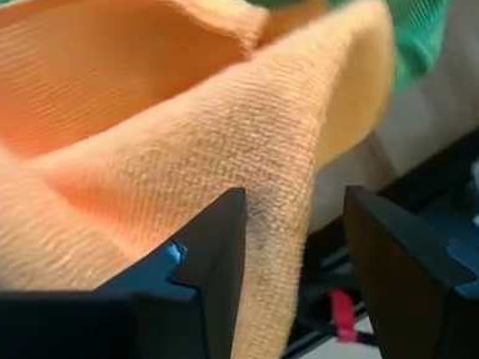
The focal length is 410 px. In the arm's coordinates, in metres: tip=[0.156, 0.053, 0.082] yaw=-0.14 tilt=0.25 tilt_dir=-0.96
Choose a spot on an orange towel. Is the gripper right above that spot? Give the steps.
Orange towel: pixel (275, 187)
Where the gripper would land: (305, 205)
Offset right in the picture ≈ -0.008 m
Offset up in the picture ≈ 0.005 m
Picture right, in the arm's axes = (cos(yaw), sin(yaw)) = (cos(-0.14), sin(-0.14)) = (0.990, -0.140)
Picture up, in the arm's axes = (-sin(yaw), cos(yaw)) = (0.140, 0.990)
Move = offset right * picture right + offset up * picture up = -0.008 * (0.990, -0.140) + 0.005 * (0.140, 0.990) = (-0.007, 0.006) m
Target = tip + move = (0.156, 0.053) + (-0.007, 0.006) = (0.149, 0.059) m
Distance to move = sqrt((-0.007)^2 + 0.006^2) = 0.009 m
Lined up (within 0.02 m)? 0.009 < 0.02, so yes
